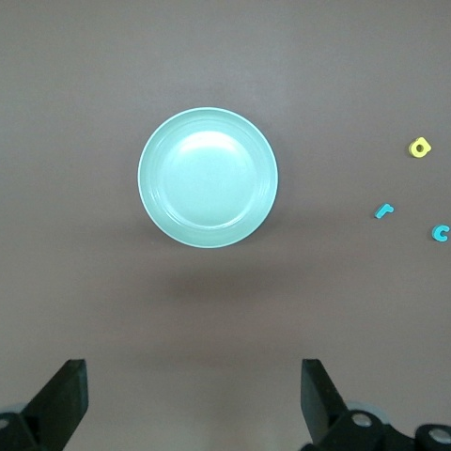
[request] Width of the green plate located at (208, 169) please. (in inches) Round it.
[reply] Approximately 8 inches.
